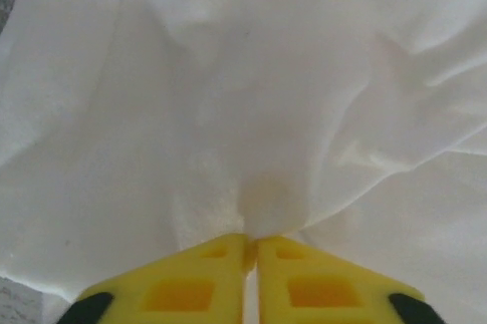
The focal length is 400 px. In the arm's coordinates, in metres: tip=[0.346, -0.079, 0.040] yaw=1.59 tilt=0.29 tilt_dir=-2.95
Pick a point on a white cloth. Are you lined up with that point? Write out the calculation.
White cloth: pixel (312, 51)
Going straight down, the gripper lands at: (252, 230)
Error right in the picture: about 0.016 m
Error up in the picture: about 0.047 m
Picture right, in the arm's axes = (cos(yaw), sin(yaw)) = (cos(1.59), sin(1.59)) = (-0.019, 1.000)
Picture up, in the arm's axes = (-sin(yaw), cos(yaw)) = (-1.000, -0.019)
Move = error right * picture right + error up * picture up = 0.016 * (-0.019, 1.000) + 0.047 * (-1.000, -0.019) = (-0.047, 0.015) m
New position = tip + move = (0.346, -0.079) + (-0.047, 0.015) = (0.299, -0.064) m
Length of the move = sqrt((-0.047)^2 + 0.015^2) = 0.049 m
Lined up (within 0.02 m)? 0.049 >= 0.02, so no
